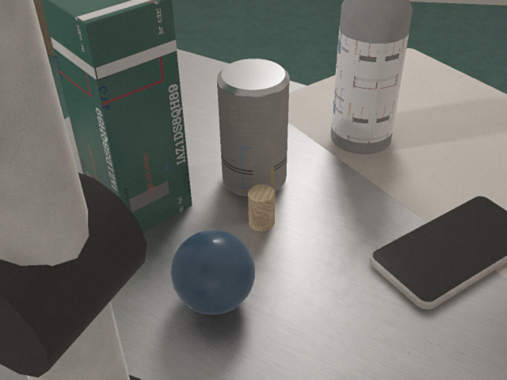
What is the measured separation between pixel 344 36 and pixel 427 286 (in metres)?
0.254

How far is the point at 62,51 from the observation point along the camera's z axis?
1.565ft

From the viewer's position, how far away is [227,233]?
46.9 centimetres

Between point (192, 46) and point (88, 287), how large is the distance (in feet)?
8.878

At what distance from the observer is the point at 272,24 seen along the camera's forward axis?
304.3 cm

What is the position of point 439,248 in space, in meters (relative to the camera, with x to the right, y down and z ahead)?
(0.163, 0.052, 0.527)

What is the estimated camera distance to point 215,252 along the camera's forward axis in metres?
0.447

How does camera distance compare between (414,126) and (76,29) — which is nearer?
(76,29)

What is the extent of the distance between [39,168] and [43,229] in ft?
0.091

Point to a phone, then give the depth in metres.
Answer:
(446,252), 0.523 metres

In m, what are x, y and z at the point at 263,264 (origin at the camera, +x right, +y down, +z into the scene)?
(0.009, 0.066, 0.526)

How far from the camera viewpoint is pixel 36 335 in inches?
9.39

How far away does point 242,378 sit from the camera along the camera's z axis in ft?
1.437

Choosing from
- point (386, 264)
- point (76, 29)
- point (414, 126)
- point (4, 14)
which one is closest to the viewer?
point (4, 14)

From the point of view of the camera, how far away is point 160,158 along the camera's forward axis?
528mm

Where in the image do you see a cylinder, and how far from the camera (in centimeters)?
[261, 207], 54.0 centimeters

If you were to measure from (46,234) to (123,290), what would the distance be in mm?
275

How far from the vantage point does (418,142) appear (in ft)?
2.192

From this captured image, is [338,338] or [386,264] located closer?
[338,338]
